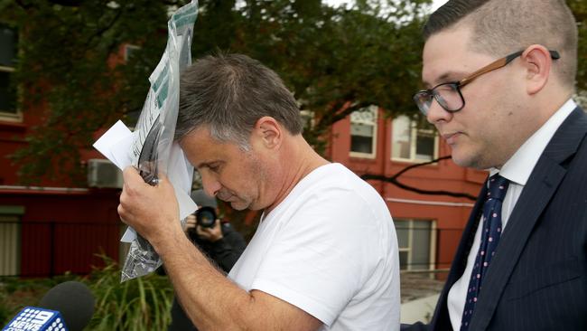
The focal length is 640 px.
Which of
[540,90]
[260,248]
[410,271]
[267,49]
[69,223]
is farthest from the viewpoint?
[410,271]

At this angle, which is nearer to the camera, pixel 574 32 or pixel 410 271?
pixel 574 32

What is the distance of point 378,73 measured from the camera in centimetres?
726

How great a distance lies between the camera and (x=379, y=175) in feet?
32.6

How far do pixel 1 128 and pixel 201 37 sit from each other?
556 centimetres

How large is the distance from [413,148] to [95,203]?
313 inches

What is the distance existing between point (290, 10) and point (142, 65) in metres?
1.74

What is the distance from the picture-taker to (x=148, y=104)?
1.63 meters

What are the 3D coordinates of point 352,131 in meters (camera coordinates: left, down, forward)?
(-1.35, -0.77, 14.59)

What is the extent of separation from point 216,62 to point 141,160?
1.03 feet

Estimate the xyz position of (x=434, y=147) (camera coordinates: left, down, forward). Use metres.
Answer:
(-3.61, -0.45, 16.33)

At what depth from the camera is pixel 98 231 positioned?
11.3 meters

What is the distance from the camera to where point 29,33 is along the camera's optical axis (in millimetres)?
7594

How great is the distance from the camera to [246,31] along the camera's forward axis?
6.44m

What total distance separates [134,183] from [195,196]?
206 cm

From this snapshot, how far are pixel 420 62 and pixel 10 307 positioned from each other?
482cm

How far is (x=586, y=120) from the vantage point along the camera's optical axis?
1359mm

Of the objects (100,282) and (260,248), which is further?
(100,282)

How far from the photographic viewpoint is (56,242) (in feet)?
35.4

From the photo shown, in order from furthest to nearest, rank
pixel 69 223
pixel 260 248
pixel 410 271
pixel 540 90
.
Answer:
pixel 410 271, pixel 69 223, pixel 260 248, pixel 540 90

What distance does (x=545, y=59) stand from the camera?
137cm

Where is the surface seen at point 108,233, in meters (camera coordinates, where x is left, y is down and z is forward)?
(3.27, 1.21, 11.30)

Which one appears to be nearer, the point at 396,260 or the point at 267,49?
the point at 396,260
